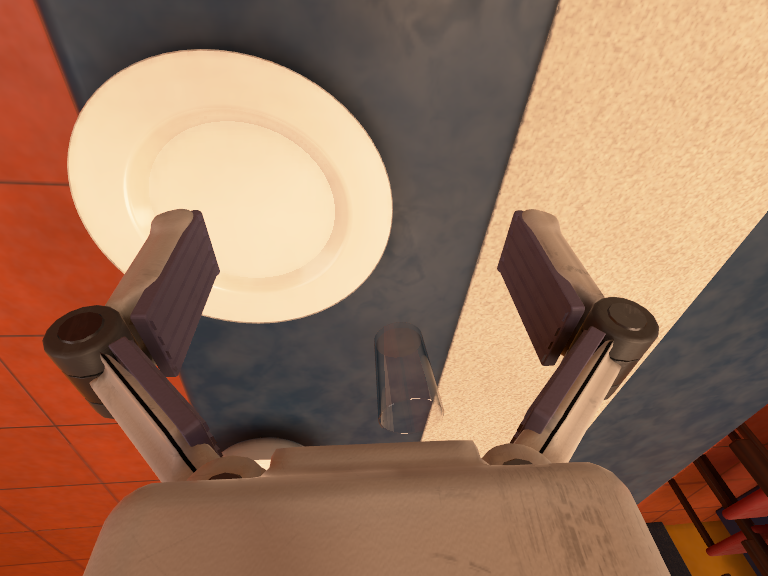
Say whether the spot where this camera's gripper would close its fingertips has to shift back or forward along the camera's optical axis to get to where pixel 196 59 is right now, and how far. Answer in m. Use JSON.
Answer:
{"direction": "forward", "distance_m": 0.135}

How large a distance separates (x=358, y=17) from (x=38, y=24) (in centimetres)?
99.2

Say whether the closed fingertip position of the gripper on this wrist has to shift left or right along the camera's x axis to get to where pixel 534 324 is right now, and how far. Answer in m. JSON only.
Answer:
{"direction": "right", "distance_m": 0.051}

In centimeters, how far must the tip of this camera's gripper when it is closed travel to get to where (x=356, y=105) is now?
22.3

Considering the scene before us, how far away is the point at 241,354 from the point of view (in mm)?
500

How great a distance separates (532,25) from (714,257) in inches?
13.96

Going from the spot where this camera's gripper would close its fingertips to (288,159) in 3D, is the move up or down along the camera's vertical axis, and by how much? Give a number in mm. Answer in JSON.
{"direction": "up", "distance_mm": 90}

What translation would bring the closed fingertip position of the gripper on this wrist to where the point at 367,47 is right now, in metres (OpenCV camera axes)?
(-0.005, -0.157, 0.158)

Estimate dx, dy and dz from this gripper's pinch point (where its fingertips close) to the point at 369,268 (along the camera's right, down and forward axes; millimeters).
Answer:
(-7, -3, 269)

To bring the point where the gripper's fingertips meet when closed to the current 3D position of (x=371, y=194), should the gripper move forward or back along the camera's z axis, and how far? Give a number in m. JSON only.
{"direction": "forward", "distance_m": 0.216}

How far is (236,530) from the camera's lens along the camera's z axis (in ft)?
0.161

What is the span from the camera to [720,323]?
1.837 ft

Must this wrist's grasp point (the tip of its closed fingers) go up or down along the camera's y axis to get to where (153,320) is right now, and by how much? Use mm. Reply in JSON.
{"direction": "down", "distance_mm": 24}

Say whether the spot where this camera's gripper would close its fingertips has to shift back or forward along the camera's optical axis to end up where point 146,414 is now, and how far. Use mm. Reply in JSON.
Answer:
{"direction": "back", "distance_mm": 61}

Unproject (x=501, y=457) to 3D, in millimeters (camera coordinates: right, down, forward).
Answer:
(20, 29, 70)

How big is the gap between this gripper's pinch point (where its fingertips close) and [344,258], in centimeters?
26.4

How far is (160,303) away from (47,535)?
360.8 cm

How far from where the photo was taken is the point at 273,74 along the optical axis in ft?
0.922

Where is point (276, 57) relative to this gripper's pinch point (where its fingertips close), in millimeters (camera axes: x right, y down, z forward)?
(-70, -149, 156)

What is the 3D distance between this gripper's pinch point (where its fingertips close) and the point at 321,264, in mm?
276
